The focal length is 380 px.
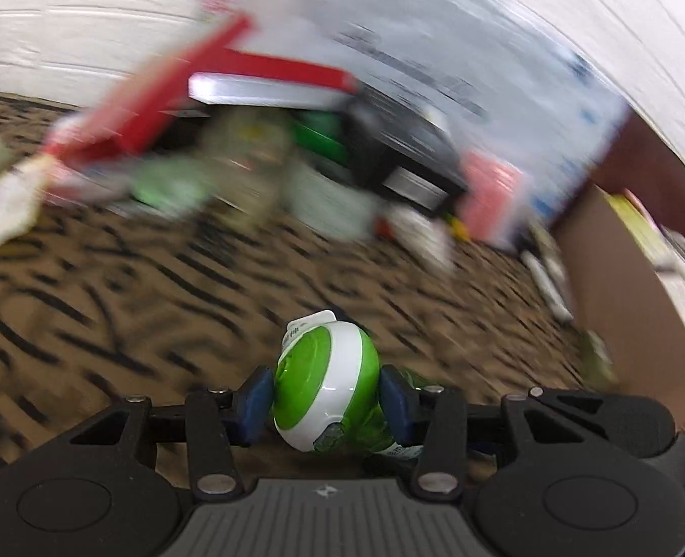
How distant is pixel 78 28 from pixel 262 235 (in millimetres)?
358

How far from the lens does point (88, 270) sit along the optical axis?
0.19 metres

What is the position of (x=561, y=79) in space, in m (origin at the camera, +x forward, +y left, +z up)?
(0.314, -0.241, 0.217)

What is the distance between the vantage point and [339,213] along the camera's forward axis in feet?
0.96

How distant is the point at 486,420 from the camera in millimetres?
89

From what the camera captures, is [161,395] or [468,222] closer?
[161,395]

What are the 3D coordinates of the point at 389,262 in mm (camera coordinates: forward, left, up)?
(306, -38, 13)

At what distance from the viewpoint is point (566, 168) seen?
1.253 ft

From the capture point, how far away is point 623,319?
309mm

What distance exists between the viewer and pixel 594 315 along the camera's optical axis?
0.35 meters

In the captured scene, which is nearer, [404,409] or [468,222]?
[404,409]

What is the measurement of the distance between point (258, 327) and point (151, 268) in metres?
0.08

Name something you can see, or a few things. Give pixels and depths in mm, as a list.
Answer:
- patterned tablecloth [80,305]: 172 mm

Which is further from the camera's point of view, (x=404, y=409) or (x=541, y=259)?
(x=541, y=259)

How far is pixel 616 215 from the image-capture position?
0.35 meters

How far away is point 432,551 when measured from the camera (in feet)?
0.14

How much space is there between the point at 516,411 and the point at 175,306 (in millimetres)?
183

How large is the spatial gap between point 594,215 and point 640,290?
0.13 metres
